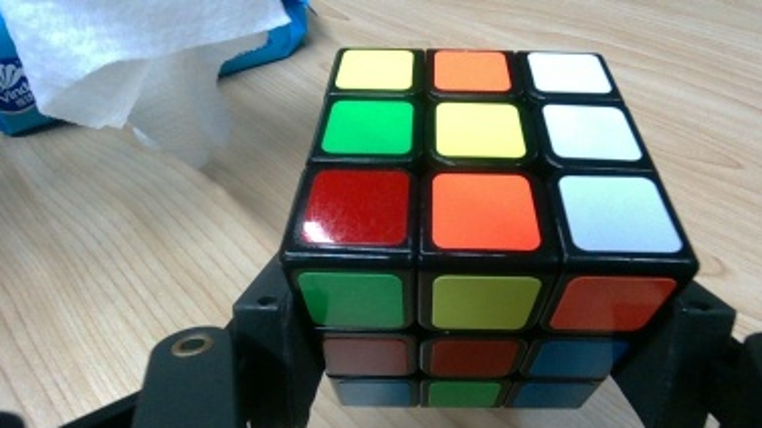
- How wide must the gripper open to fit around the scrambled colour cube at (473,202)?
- Around 5.8 centimeters across.
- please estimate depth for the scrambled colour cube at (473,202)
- 6.8 centimeters, roughly.
